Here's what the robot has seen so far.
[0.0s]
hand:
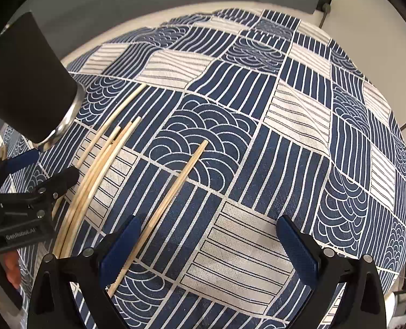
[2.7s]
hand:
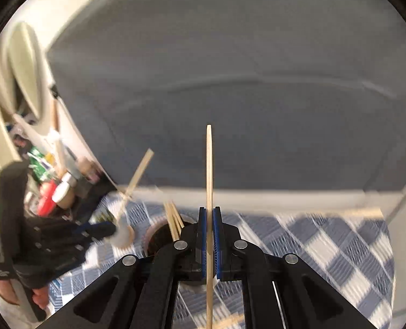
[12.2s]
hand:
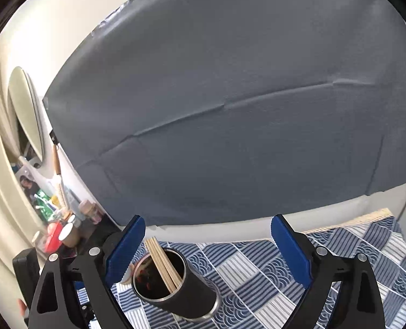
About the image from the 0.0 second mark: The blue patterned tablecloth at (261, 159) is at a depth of 12.7 centimeters.
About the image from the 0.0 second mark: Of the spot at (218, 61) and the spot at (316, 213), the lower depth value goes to the spot at (316, 213).
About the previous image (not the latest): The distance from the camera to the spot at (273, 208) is 40.6 centimeters.
